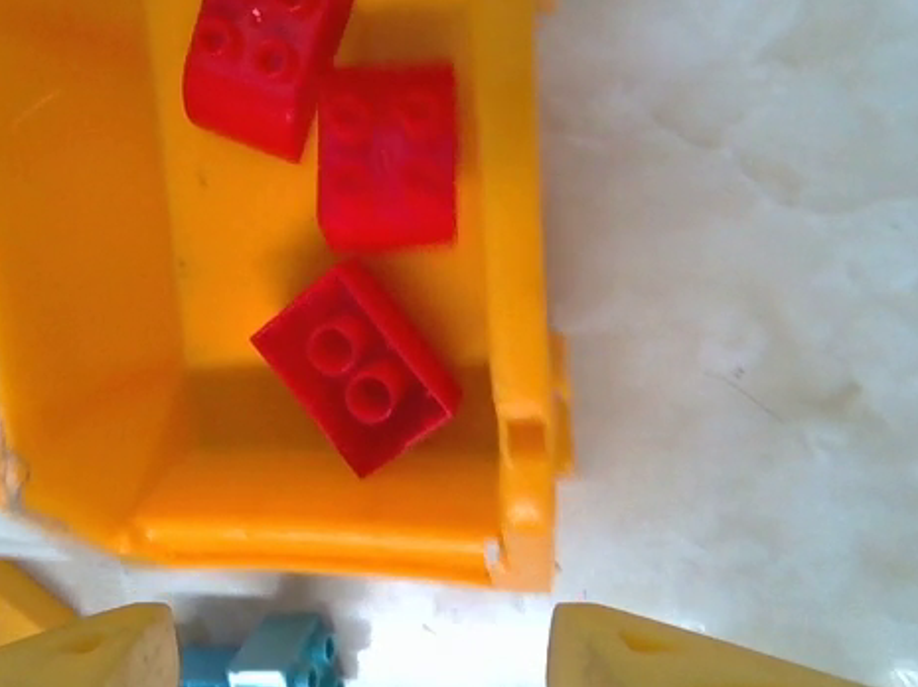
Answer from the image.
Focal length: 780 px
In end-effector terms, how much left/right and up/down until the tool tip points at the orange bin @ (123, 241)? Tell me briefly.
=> Correction is 6.3 cm left and 0.7 cm up.
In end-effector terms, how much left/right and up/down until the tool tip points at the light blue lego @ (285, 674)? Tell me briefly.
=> Correction is 2.1 cm left and 10.6 cm down.
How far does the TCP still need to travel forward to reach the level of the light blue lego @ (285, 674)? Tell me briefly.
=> Around 8.8 cm forward.
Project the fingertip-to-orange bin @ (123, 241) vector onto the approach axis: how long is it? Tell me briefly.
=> Close to 13.2 cm.
